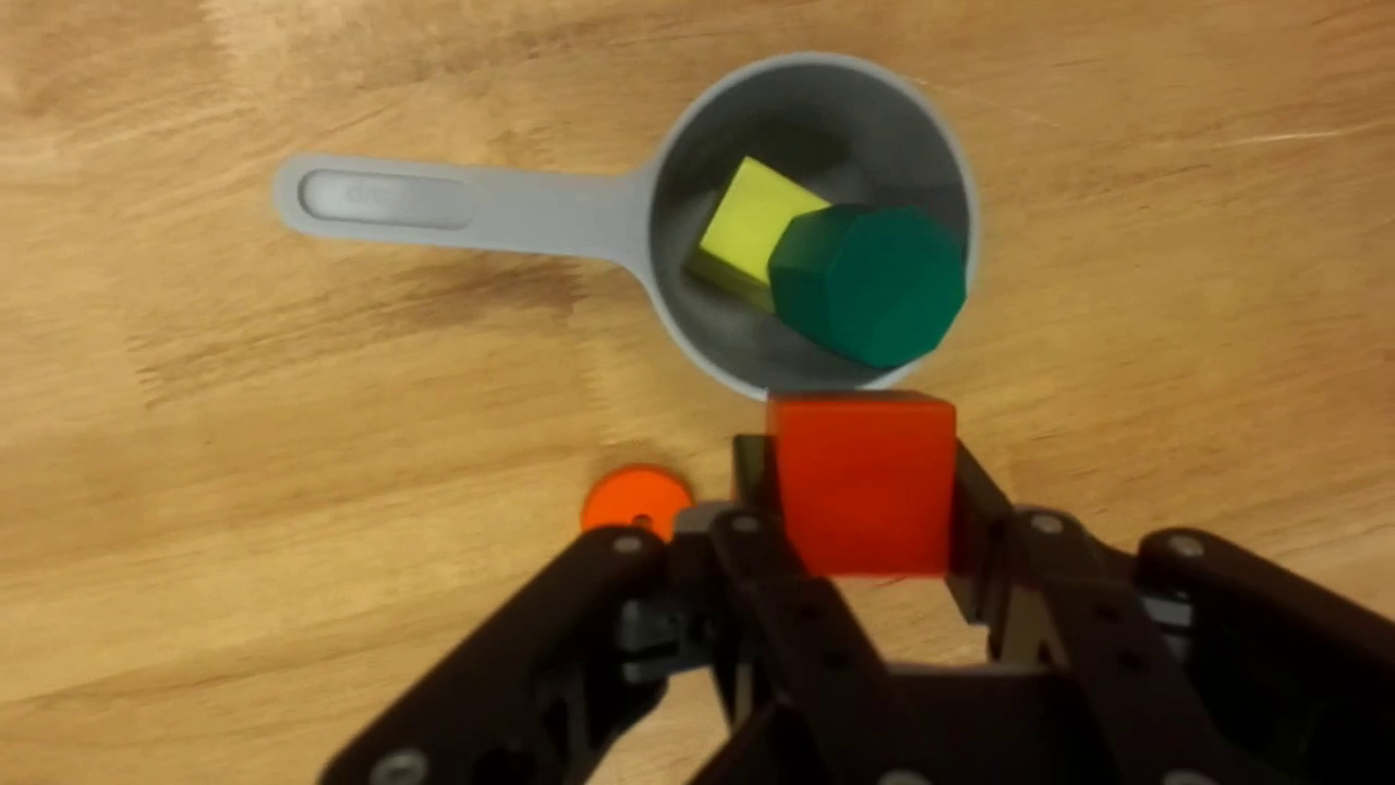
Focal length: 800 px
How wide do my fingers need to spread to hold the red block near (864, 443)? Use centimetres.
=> 3 centimetres
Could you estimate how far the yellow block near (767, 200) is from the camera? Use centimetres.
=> 20 centimetres
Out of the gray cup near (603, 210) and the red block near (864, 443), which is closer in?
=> the red block
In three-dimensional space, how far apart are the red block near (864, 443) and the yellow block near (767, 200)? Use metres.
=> 0.08 metres
